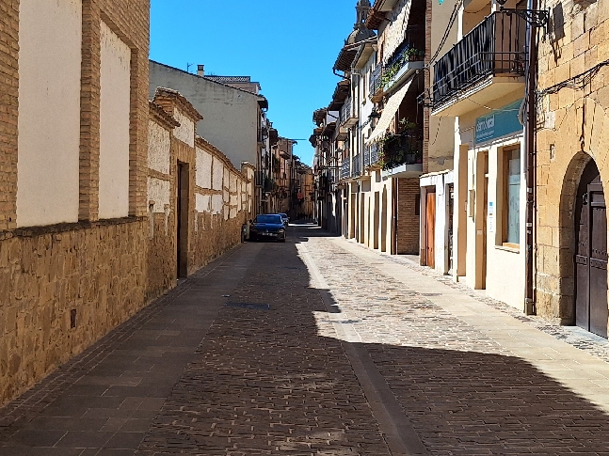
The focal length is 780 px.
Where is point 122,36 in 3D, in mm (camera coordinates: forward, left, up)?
(11070, 2595, 2749)

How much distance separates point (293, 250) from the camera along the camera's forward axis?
103 ft

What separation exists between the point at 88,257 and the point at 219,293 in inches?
244

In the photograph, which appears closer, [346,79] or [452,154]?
[452,154]

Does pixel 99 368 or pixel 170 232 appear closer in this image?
pixel 99 368

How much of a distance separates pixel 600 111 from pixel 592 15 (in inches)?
51.3

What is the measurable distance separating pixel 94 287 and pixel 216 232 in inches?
671

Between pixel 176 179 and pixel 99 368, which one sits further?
pixel 176 179

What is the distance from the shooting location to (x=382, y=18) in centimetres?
3272

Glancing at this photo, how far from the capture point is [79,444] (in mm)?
5459

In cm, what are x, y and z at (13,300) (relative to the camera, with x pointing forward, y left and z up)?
(661, 245, -61)

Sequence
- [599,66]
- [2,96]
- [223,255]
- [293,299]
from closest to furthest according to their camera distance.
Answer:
[2,96]
[599,66]
[293,299]
[223,255]

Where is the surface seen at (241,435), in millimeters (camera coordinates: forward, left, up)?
(5699, 454, -1496)

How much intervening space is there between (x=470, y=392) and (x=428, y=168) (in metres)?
16.3

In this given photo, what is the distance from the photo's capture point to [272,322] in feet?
37.6

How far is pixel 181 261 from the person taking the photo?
18.5 m

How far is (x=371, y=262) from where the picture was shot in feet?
81.3

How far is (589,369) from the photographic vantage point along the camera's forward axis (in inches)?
322

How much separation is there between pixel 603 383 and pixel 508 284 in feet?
19.8

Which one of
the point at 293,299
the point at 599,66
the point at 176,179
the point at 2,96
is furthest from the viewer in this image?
the point at 176,179

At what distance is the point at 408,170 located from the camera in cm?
2462

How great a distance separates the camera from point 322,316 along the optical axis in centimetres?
1222

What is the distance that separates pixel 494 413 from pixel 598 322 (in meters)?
4.45
